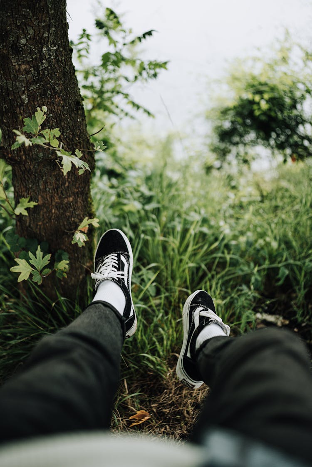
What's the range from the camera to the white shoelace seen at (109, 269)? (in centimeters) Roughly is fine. 89 cm
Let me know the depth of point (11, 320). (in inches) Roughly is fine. 38 in
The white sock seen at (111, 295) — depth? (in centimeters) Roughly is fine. 81 cm
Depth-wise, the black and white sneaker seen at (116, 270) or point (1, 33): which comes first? point (1, 33)
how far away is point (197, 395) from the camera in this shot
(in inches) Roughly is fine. 35 in
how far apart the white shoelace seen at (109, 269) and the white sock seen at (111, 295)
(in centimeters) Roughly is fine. 10 cm
